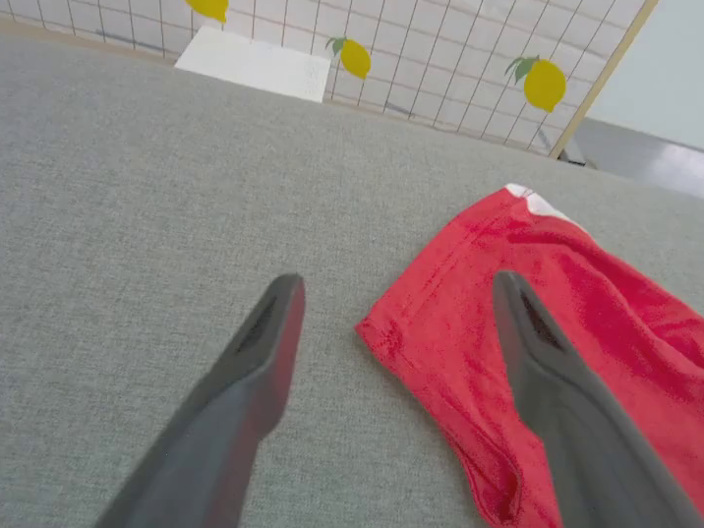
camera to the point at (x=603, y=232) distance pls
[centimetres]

32 cm

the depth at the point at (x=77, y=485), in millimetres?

170 mm

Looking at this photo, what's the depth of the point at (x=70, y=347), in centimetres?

20 cm

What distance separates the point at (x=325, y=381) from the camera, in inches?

8 in

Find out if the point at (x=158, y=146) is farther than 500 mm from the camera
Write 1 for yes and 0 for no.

0

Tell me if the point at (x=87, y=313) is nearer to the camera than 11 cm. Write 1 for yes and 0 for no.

0

